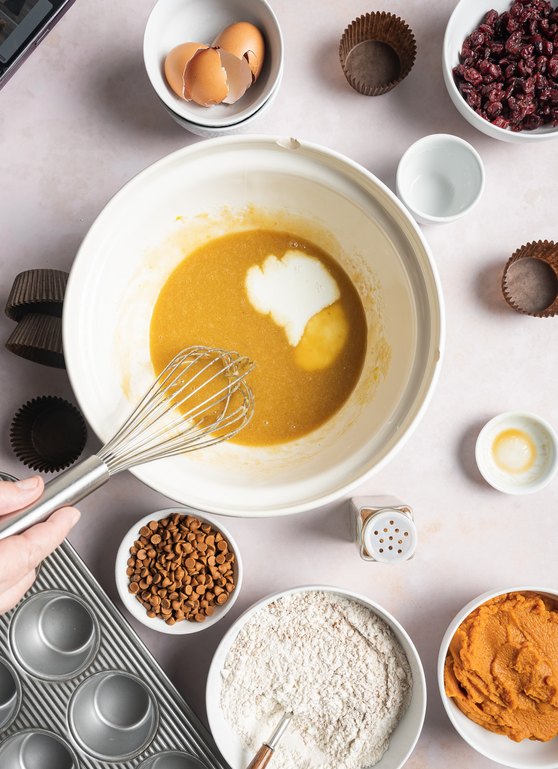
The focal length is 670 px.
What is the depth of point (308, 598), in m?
0.522
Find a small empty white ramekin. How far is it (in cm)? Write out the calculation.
Position in the image: (440, 179)
Opposite edges: (417, 222), (461, 139)
Apparent size = √((461 − 417)² + (222 − 139)²) = 94 px
Physical size ≈ 7.6 cm
Distance = focal length × physical size / apparent size = 670 × 7.6 / 94 = 54.2 cm
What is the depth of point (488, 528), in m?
0.555
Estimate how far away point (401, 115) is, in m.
0.546
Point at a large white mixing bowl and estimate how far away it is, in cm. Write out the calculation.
Position in the image: (235, 206)
Opposite edges: (115, 197), (407, 437)
Apparent size = √((407 − 115)² + (437 − 197)²) = 378 px
Physical size ≈ 26.8 cm
Distance = focal length × physical size / apparent size = 670 × 26.8 / 378 = 47.5 cm
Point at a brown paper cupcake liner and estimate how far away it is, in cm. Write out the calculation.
Position in the image: (376, 53)
Opposite edges: (362, 93), (390, 14)
Apparent size = √((390 − 362)² + (93 − 14)²) = 84 px
Physical size ≈ 6.8 cm
Distance = focal length × physical size / apparent size = 670 × 6.8 / 84 = 54.2 cm
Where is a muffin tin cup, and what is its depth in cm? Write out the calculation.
Position in the image: (55, 635)
Opposite edges: (27, 599), (82, 671)
Apparent size = √((82 − 27)² + (671 − 599)²) = 91 px
Physical size ≈ 7.3 cm
Distance = focal length × physical size / apparent size = 670 × 7.3 / 91 = 53.7 cm
